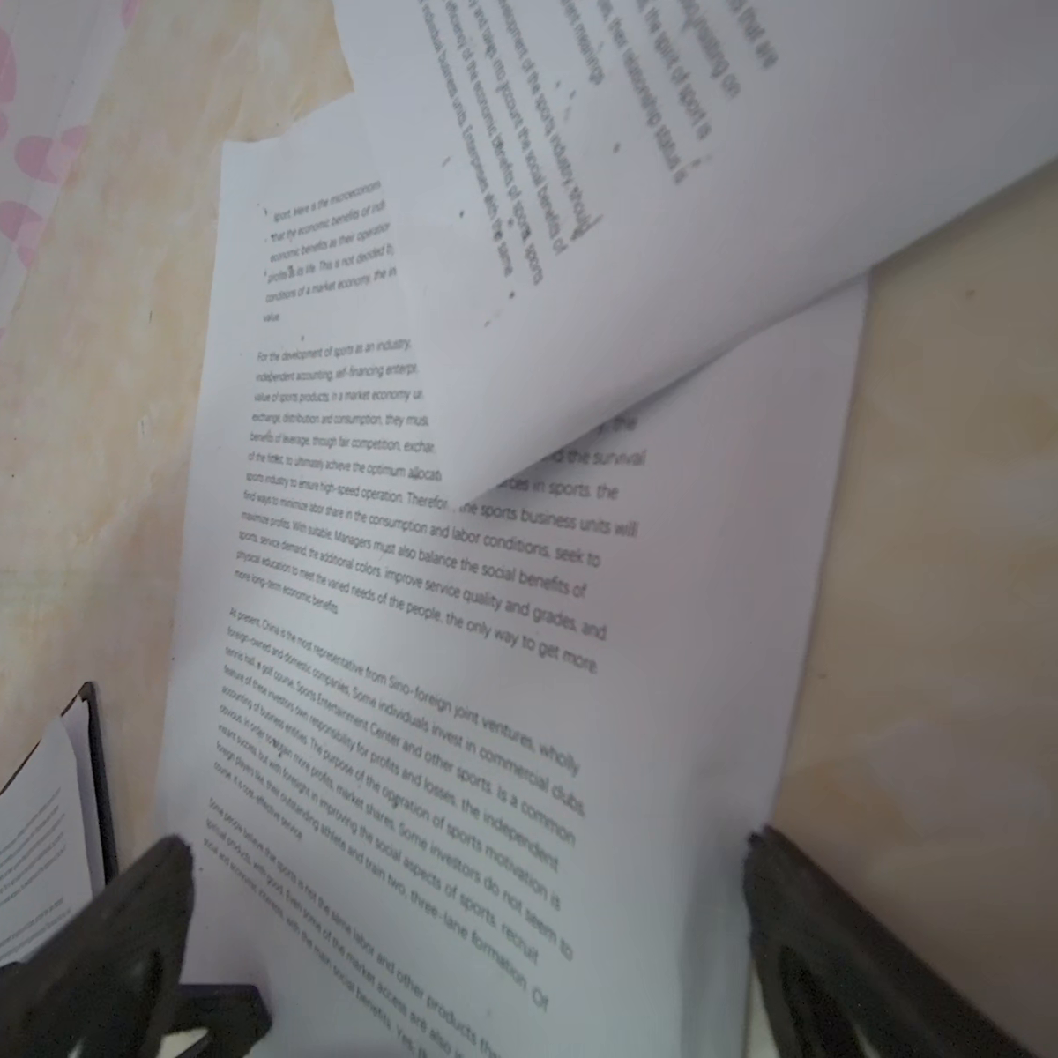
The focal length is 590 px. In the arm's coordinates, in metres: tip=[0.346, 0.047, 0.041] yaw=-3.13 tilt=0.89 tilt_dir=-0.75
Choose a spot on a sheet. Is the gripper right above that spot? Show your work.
Sheet: at (480, 699)
Where the gripper would land: (567, 812)
Offset right in the picture ≈ -0.022 m
Offset up in the picture ≈ 0.019 m
Picture right, in the arm's axes = (cos(yaw), sin(yaw)) = (cos(-3.13), sin(-3.13)) = (-1.000, -0.012)
Picture up, in the arm's axes = (-sin(yaw), cos(yaw)) = (0.012, -1.000)
Move = offset right × picture right + offset up × picture up = -0.022 × (-1.000, -0.012) + 0.019 × (0.012, -1.000) = (0.022, -0.019) m
New position = tip + move = (0.346, 0.047) + (0.022, -0.019) = (0.368, 0.028) m
Distance to move = √(0.022² + (-0.019)²) = 0.029 m
Lined up (within 0.02 m)? 0.029 ≥ 0.02, so no
